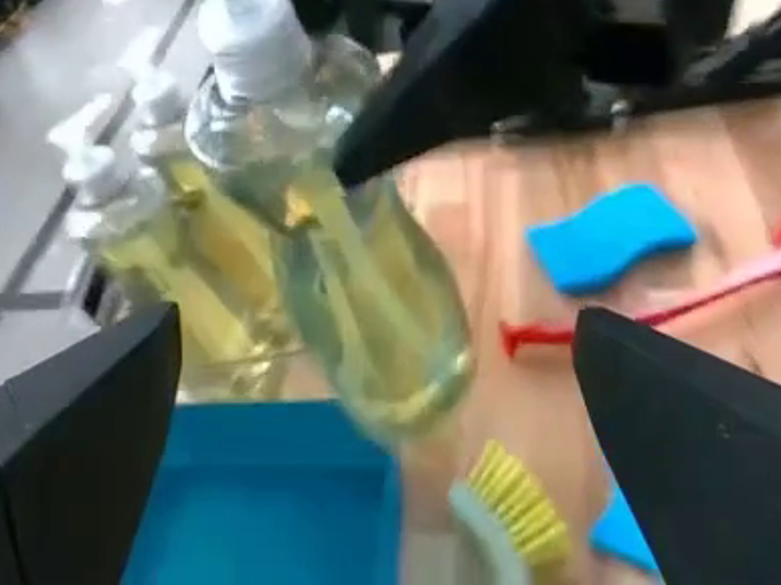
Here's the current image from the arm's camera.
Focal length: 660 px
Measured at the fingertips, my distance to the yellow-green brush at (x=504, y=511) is 31.4 centimeters.
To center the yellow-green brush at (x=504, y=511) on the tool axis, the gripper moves 8.8 centimeters right and 22.5 centimeters down.
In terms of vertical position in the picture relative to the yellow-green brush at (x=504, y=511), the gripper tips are further up.
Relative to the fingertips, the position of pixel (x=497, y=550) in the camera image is lower.
